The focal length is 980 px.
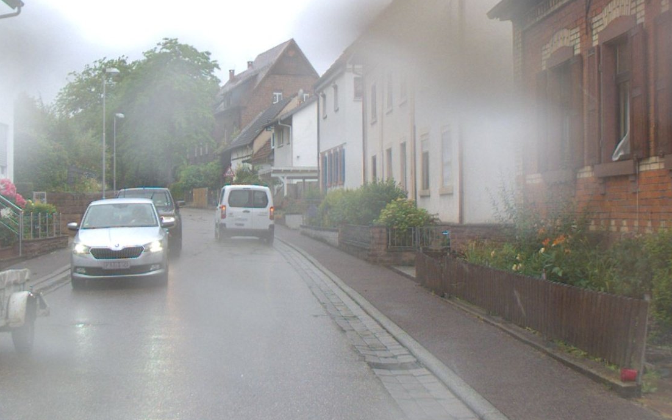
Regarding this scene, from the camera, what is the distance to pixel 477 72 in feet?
69.3

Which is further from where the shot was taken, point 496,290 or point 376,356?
point 496,290

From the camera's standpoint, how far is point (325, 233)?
1196 inches

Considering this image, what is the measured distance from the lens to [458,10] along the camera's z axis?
72.4 ft

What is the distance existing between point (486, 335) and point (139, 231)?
7.82m

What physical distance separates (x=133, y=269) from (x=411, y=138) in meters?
13.1

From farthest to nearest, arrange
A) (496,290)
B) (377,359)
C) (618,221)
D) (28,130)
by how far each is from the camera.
(28,130) → (618,221) → (496,290) → (377,359)

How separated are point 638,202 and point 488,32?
9424 millimetres

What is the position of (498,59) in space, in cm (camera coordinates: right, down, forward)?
(344, -306, 2116)

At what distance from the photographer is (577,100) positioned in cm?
1443

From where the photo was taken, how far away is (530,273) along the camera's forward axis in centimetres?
1200

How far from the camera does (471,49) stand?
2112 centimetres

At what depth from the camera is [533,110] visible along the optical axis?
55.0ft

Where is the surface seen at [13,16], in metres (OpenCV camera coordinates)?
(-9.82, -5.62, 29.33)

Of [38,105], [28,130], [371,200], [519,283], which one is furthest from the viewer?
[38,105]

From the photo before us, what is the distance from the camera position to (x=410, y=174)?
2832cm

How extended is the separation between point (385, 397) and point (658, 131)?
5729 millimetres

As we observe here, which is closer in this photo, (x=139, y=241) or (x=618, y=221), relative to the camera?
(x=618, y=221)

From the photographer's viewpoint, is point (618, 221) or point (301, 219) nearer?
point (618, 221)

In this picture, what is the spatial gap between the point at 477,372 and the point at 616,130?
19.4ft

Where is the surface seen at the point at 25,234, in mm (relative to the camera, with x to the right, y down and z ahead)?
(-7254, 543, 22619)

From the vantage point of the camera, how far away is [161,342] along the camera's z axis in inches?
398

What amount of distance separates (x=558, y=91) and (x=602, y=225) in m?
2.90
